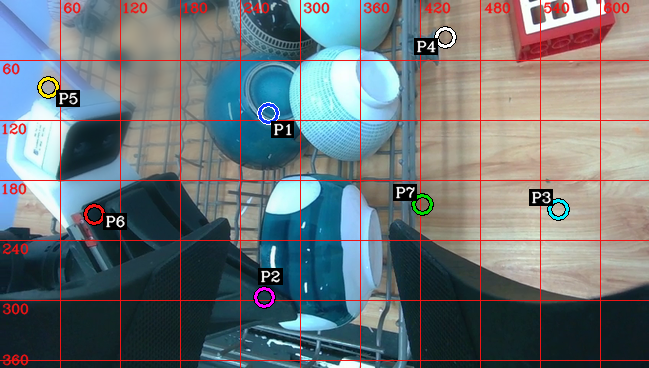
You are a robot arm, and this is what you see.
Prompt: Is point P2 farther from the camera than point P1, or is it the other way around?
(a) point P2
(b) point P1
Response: (b) point P1

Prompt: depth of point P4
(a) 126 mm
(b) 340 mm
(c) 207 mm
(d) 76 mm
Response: (b) 340 mm

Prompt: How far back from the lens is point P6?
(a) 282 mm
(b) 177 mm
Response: (b) 177 mm

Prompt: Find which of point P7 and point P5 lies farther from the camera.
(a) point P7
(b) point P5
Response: (b) point P5

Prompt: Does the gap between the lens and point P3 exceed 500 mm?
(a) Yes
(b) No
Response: (b) No

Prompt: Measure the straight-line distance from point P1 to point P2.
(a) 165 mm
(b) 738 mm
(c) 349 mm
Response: (a) 165 mm

